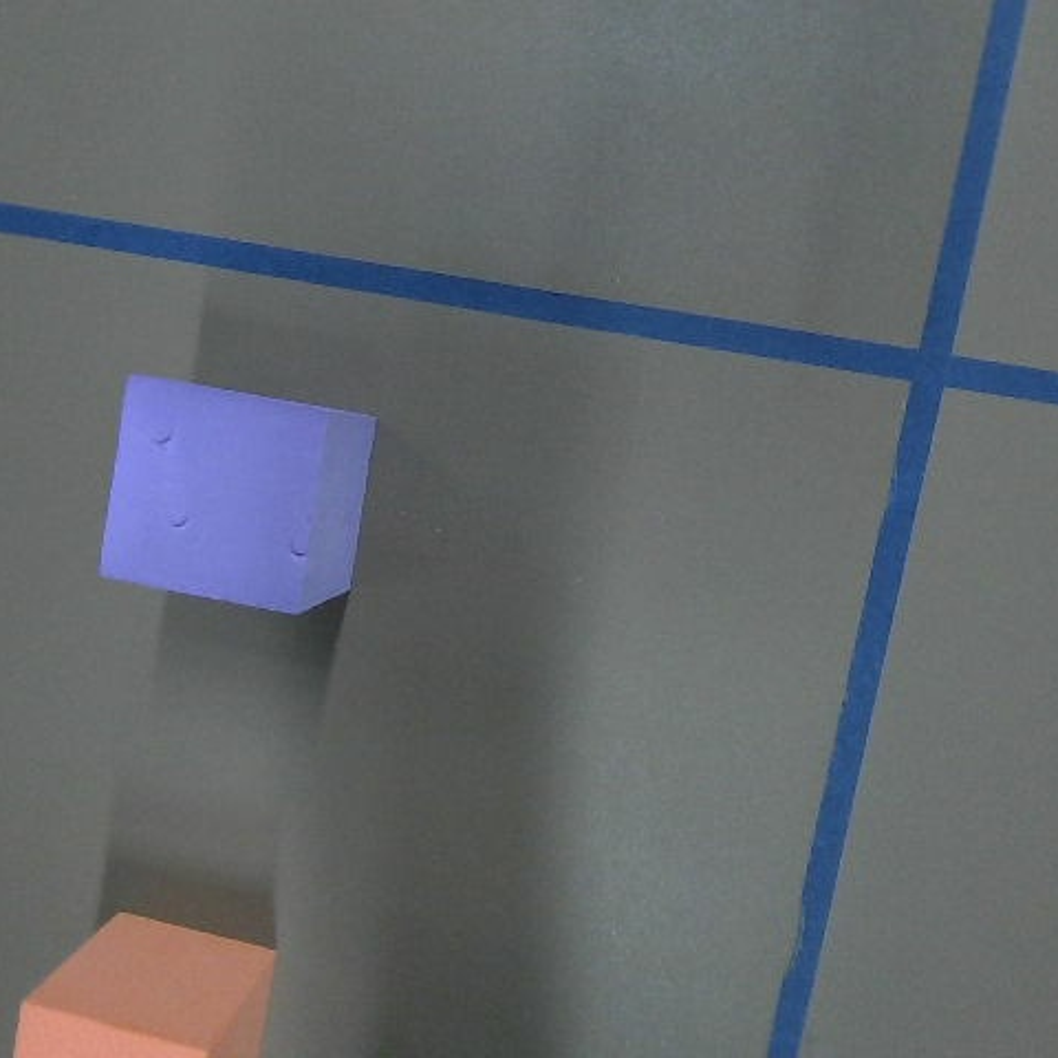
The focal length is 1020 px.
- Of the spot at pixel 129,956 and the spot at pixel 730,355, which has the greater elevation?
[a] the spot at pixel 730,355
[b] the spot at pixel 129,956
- b
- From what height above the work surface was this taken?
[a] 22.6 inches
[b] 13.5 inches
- b
